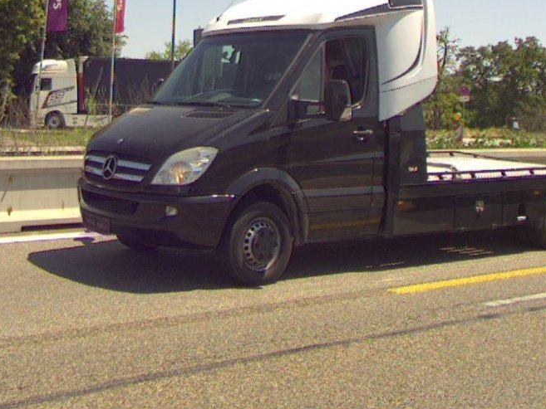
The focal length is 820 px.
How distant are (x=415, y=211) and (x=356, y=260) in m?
0.76

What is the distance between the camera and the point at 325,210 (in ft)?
24.9

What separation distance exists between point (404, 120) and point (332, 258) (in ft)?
4.74

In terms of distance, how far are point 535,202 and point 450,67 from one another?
7.18 ft

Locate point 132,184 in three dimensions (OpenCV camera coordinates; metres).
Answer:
(-1.26, -0.16, 7.36)

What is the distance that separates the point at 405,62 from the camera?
814cm

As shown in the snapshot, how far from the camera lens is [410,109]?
816cm

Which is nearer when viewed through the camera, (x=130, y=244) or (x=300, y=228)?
(x=300, y=228)

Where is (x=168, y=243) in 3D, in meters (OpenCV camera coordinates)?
(-1.05, 0.39, 8.36)

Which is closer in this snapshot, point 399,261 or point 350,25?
point 350,25

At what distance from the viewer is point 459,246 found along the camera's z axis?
31.0 feet

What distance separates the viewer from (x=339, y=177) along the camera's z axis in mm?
7660

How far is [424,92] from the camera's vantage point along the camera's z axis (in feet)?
27.0

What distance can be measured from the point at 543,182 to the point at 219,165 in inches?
175

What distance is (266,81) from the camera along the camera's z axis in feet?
30.2

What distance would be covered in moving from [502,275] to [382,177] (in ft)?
4.25

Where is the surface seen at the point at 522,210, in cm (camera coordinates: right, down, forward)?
(261, 2, 970)

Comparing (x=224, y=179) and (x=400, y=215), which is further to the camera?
(x=400, y=215)

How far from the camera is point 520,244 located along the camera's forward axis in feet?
32.2

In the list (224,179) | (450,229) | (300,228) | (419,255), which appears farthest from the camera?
(450,229)

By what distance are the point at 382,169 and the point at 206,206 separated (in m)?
1.86

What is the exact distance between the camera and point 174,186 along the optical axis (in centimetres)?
710

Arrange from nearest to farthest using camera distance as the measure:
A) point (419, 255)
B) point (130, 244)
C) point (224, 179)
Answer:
point (224, 179)
point (130, 244)
point (419, 255)
